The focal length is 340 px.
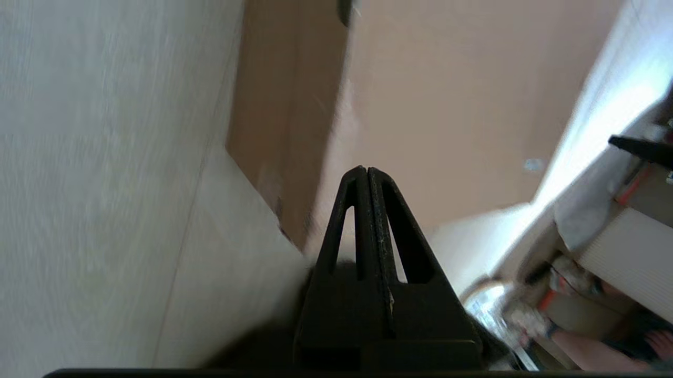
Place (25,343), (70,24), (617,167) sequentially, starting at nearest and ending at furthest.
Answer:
(70,24), (25,343), (617,167)

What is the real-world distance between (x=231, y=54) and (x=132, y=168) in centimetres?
13.8

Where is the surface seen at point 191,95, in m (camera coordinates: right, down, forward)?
(-0.131, -0.089, 0.306)

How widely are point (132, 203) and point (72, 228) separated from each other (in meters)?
0.052

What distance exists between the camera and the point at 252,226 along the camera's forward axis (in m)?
0.414

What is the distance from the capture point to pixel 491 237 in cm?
72.0

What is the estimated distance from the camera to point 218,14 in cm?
28.4

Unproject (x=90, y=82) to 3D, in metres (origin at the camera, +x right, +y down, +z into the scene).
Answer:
(-0.190, -0.086, 0.260)

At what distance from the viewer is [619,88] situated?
62.4cm

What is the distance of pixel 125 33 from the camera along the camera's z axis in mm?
256

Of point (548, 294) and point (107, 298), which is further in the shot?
point (548, 294)

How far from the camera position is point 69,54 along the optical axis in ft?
0.800

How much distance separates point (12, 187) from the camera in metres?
0.267

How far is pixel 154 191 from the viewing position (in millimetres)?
330

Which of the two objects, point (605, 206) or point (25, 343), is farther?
point (605, 206)

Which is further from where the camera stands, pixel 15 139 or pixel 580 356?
pixel 580 356

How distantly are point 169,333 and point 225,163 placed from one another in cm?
23.1

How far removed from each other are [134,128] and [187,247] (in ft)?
0.473

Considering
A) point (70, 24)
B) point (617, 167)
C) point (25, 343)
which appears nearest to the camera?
point (70, 24)

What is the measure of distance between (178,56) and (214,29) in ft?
0.125

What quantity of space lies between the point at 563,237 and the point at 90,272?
1040 mm

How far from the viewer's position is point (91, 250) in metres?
0.323

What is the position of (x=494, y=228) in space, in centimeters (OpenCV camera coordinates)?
(32.5, 7.1, 70.4)
